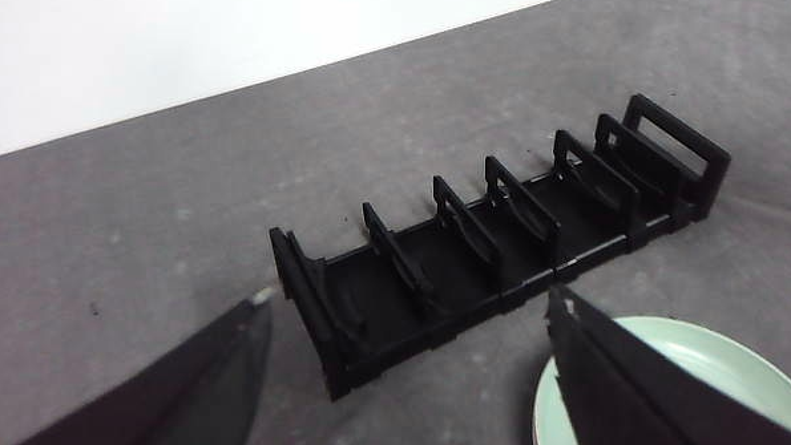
Distance from the jaw tips to the green plate at 741,360 along the approach axis, in cm? Answer in JSON.
=> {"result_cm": 27.2}
You're looking through the wrist camera. How would you move to aim straight at the green plate at 741,360, in cm? Answer in JSON. Positive means left and down.
=> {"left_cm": -24.8, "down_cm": 23.1}
